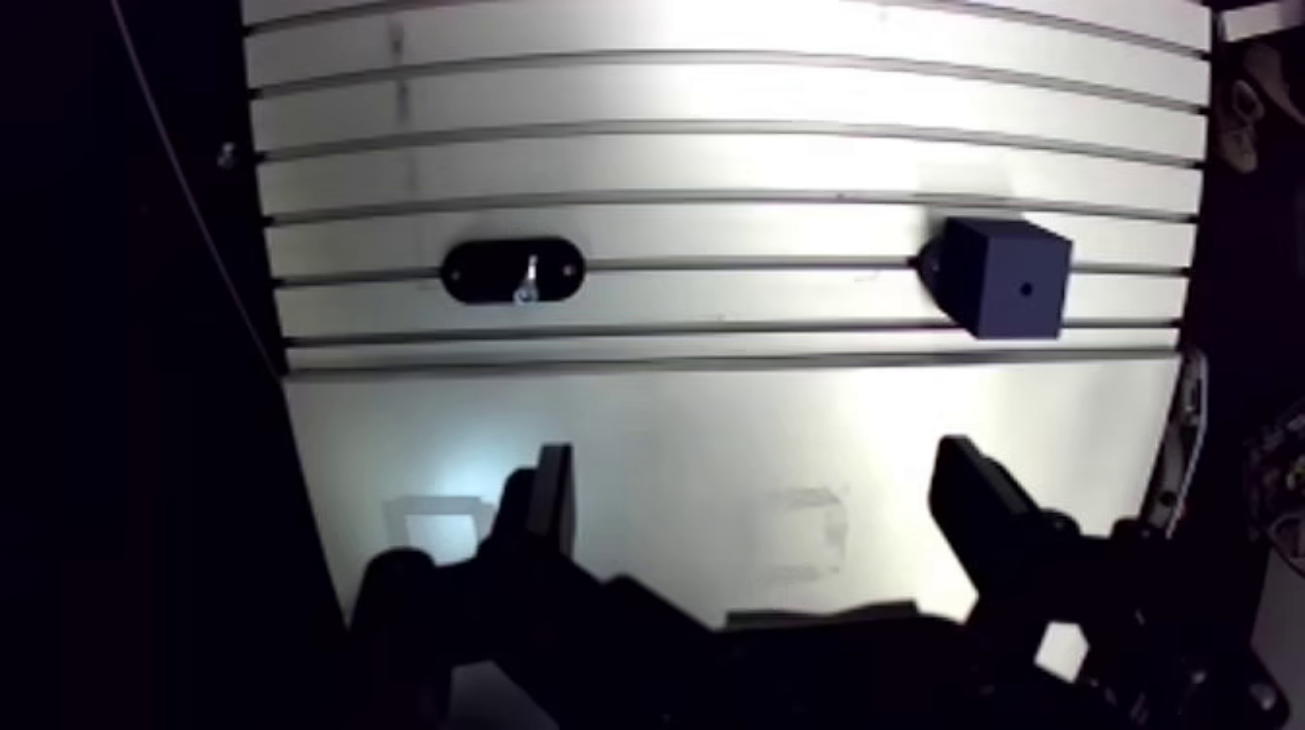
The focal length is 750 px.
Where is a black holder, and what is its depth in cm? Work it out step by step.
Pixel: (478, 272)
Edge pixels: (439, 273), (585, 267)
Apparent size = sqrt((585 - 439)**2 + (273 - 267)**2) = 146 px
Physical size ~ 10.5 cm
Depth = focal length * physical size / apparent size = 750 * 10.5 / 146 = 53.9 cm
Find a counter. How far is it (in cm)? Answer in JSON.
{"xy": [680, 418], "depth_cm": 57.4}
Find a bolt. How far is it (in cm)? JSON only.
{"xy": [527, 282], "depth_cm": 49.6}
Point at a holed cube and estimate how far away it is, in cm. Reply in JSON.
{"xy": [999, 278], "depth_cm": 46.9}
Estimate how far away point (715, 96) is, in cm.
49.1
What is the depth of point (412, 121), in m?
0.495
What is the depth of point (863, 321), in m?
0.557
